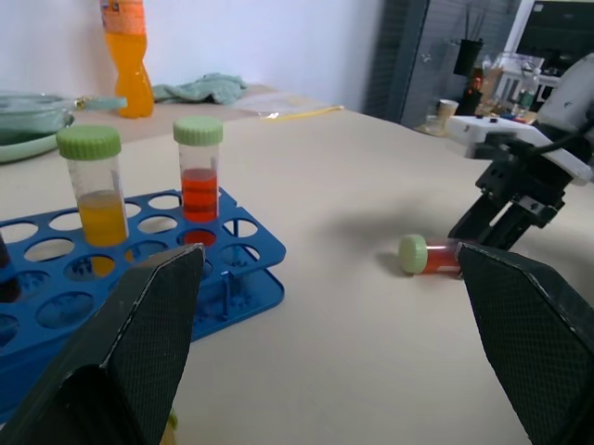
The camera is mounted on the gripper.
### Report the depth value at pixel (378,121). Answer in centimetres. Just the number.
76.0

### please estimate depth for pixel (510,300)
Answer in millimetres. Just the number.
77

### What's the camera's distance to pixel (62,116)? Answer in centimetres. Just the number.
47.7

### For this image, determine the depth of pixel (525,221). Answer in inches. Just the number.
12.0

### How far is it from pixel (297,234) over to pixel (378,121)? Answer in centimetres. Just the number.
48.9

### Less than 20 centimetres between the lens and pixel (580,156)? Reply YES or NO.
NO

